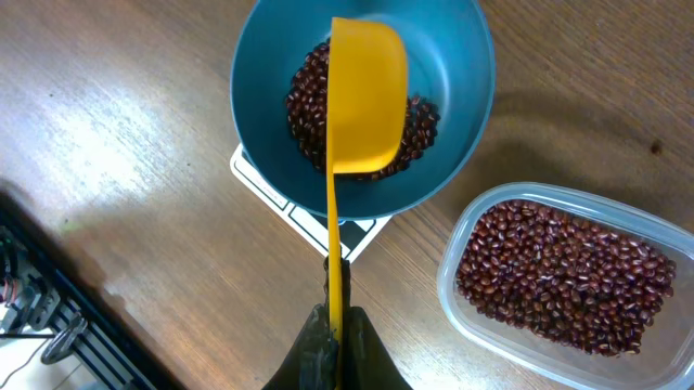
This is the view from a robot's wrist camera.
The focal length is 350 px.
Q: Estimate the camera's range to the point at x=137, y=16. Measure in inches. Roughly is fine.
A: 15
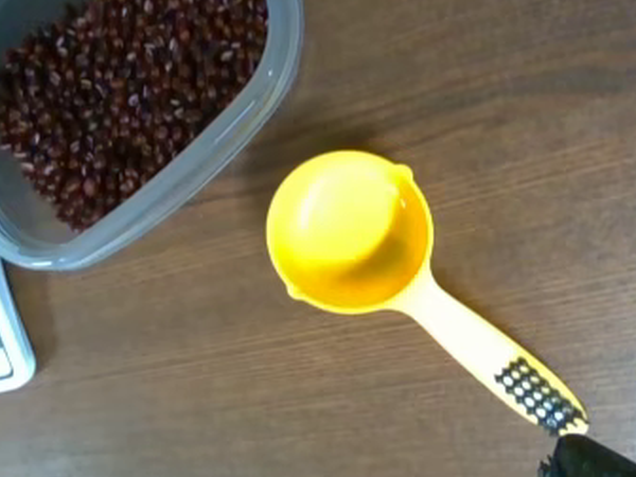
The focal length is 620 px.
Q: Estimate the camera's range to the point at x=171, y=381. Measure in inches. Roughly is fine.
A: 12
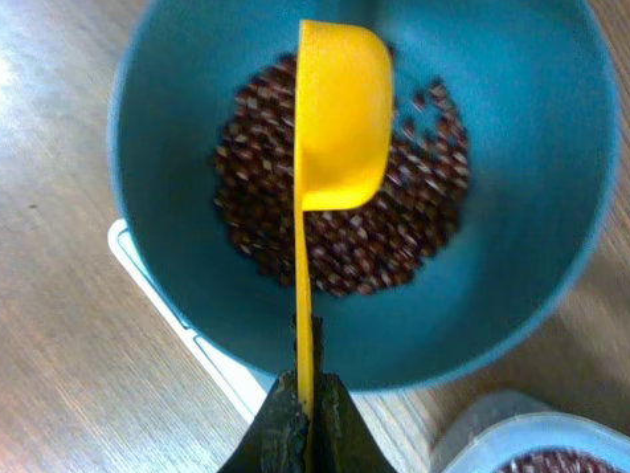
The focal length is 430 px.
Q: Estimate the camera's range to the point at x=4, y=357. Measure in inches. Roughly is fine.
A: 11
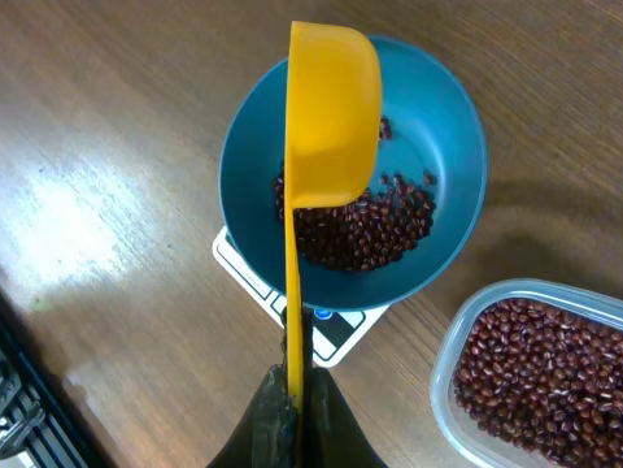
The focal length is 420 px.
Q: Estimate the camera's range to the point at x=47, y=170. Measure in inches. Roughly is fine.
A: 19
